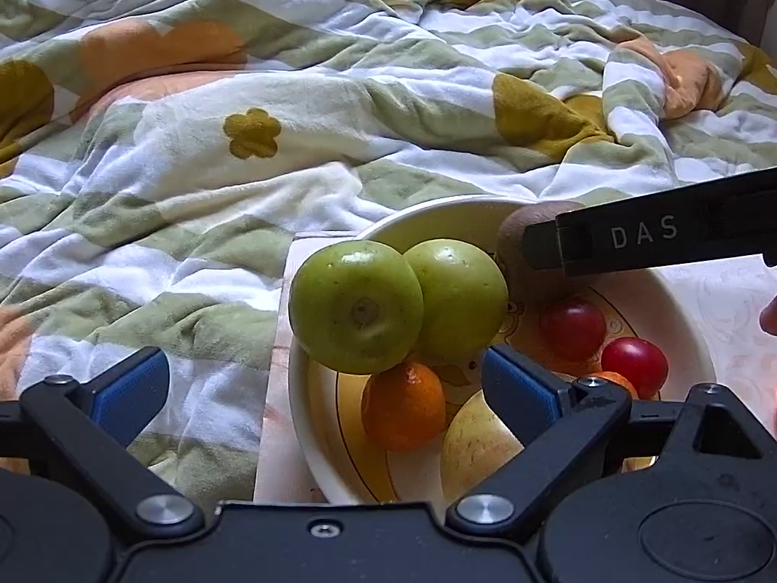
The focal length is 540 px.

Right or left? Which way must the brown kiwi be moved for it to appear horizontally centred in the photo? left
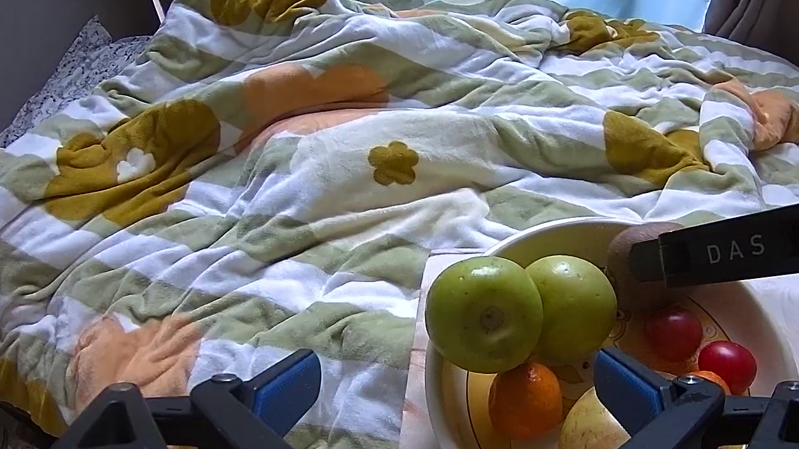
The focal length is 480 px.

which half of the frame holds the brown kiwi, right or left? right
